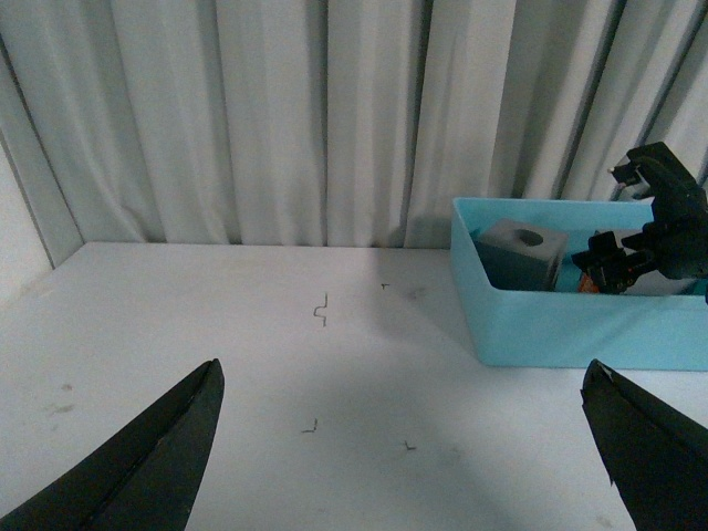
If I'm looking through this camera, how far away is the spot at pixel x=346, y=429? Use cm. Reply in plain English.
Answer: The spot at pixel x=346, y=429 appears at a camera distance of 40.3 cm.
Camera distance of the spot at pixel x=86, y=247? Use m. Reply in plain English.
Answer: The spot at pixel x=86, y=247 sits 0.682 m from the camera.
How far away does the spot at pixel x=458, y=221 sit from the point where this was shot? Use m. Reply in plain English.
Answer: The spot at pixel x=458, y=221 lies at roughly 0.566 m from the camera.
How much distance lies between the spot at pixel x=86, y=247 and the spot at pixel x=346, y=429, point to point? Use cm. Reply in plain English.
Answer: Straight-line distance, the spot at pixel x=86, y=247 to the spot at pixel x=346, y=429: 52.7 cm.
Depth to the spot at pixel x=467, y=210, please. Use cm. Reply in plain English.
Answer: Looking through the camera, the spot at pixel x=467, y=210 is about 61.6 cm away.
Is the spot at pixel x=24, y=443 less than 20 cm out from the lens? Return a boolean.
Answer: False
